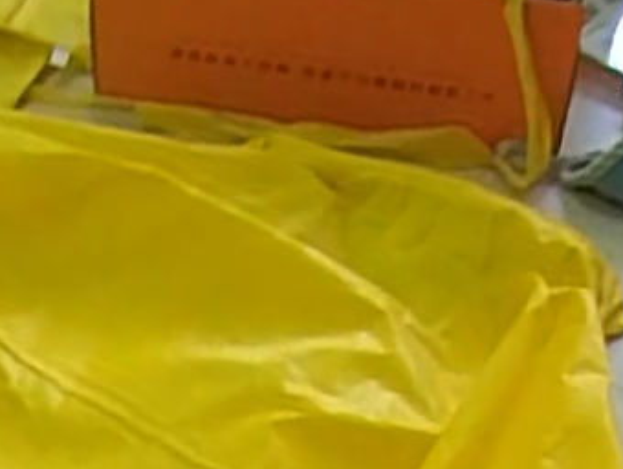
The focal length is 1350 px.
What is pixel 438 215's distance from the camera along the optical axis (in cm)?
75.5

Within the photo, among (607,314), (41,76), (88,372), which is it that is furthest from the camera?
(41,76)

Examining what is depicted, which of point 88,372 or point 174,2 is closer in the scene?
point 88,372

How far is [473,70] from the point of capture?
84.2 cm

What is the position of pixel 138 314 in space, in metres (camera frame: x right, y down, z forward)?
(-0.089, 0.041, 0.693)

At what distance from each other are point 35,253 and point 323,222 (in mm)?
160

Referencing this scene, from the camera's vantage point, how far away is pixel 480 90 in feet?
2.790

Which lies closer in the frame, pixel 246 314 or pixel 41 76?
pixel 246 314

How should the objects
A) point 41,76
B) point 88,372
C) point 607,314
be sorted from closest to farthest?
point 88,372 → point 607,314 → point 41,76

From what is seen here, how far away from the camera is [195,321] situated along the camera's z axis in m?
0.693

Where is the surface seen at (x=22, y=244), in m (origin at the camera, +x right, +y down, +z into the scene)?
(-0.147, 0.005, 0.691)

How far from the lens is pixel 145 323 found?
693 mm

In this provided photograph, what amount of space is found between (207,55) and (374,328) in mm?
252

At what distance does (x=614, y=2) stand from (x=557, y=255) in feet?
1.470

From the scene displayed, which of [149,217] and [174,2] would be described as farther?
[174,2]

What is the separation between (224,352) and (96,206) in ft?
0.353

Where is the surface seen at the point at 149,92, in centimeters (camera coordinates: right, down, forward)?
(-10.4, -9.1, 86.4)

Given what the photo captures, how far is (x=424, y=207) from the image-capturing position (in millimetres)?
757

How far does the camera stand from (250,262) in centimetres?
69.0

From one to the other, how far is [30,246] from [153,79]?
201mm

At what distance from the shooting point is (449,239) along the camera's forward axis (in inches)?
29.52

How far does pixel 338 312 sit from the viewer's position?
2.284 ft

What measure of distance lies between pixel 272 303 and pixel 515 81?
245 millimetres
